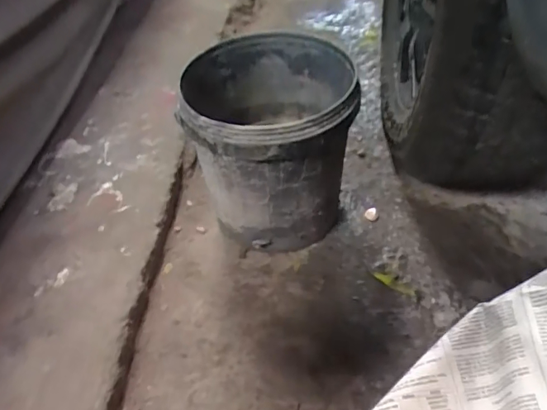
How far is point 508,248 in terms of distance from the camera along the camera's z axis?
87.9 centimetres

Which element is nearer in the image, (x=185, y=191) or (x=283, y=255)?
(x=283, y=255)

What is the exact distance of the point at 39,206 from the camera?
0.952 m

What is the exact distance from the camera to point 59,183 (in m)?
1.003

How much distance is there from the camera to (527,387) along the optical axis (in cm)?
33.6

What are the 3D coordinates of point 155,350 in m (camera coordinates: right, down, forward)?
(-0.194, 0.240, 0.776)

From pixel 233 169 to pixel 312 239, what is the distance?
0.780 ft

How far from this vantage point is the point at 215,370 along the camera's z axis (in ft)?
2.521

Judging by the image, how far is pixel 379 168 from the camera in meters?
1.045

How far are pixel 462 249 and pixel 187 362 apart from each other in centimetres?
54.5

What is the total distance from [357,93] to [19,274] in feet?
2.188

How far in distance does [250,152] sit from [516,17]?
0.373 meters

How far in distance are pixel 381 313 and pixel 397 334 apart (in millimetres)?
48

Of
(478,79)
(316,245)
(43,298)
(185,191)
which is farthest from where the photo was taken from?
(185,191)

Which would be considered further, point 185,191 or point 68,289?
point 185,191

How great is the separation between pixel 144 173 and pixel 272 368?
50.4 cm

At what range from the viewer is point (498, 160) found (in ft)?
2.613

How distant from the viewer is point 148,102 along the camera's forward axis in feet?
3.870

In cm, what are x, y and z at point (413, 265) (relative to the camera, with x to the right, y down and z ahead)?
(26.2, 11.4, 88.3)

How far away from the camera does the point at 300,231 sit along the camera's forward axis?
2.766 feet

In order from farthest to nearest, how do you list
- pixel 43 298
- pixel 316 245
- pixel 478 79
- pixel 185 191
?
pixel 185 191
pixel 316 245
pixel 43 298
pixel 478 79

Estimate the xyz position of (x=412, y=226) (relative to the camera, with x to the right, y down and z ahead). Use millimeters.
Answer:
(283, 43, 960)

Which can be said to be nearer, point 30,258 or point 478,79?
point 478,79
